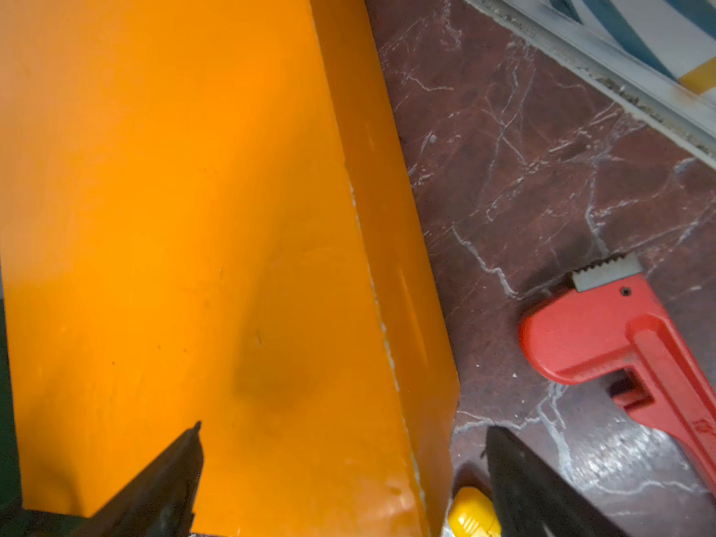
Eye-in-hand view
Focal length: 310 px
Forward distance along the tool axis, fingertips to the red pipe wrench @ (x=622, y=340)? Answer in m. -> 0.050m more.
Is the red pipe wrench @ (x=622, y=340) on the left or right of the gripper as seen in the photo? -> The red pipe wrench @ (x=622, y=340)? right.
